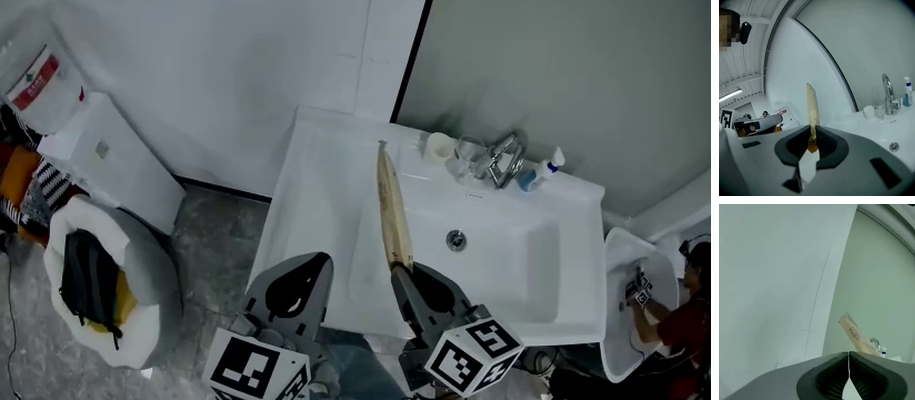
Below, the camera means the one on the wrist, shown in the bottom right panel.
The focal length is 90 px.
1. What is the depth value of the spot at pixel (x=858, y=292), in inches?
28
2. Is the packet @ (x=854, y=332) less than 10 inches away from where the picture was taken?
yes
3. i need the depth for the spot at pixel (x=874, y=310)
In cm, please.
72
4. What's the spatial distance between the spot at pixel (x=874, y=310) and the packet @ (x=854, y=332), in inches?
27
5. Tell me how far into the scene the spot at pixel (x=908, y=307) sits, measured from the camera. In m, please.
0.81
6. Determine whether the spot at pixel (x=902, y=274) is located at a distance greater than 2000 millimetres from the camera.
no
